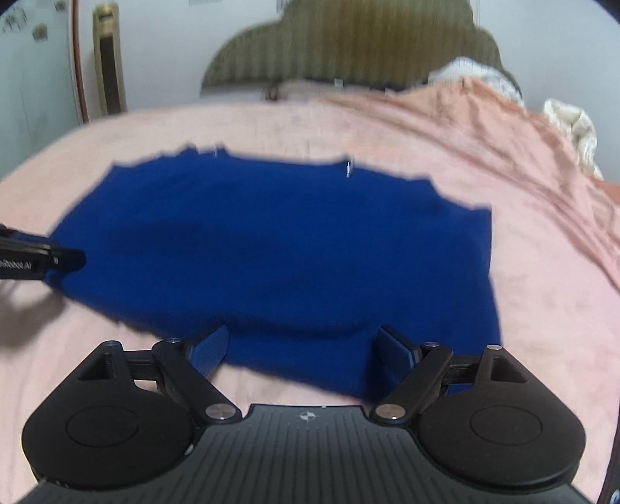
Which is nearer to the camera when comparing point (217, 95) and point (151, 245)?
point (151, 245)

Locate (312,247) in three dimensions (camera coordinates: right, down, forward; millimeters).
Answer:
(4, -8, 200)

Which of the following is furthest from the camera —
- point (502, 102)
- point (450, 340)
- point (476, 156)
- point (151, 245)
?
point (502, 102)

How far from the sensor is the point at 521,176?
345mm

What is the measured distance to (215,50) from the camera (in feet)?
3.615

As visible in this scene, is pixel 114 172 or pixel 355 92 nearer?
pixel 114 172

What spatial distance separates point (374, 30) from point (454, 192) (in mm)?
1368

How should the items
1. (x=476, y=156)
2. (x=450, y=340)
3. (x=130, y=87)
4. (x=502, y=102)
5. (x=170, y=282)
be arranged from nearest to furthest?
(x=450, y=340) → (x=170, y=282) → (x=476, y=156) → (x=502, y=102) → (x=130, y=87)

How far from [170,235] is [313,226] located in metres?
0.113

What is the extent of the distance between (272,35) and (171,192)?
131.5 cm

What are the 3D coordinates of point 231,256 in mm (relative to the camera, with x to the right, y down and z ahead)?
(-52, -3, 197)

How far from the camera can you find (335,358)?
15.2 centimetres

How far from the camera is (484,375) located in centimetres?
7.0

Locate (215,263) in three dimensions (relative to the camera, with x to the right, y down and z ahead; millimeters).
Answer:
(-63, 3, 193)

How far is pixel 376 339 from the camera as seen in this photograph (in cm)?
16.0

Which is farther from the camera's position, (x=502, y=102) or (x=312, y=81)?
(x=312, y=81)

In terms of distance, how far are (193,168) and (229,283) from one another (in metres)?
0.188

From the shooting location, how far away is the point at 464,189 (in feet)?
1.044

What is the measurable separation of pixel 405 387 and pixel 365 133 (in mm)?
473

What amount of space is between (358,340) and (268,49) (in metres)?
1.465

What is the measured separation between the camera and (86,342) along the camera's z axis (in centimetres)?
14.5

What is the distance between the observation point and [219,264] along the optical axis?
193mm

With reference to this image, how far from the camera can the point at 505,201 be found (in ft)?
0.986
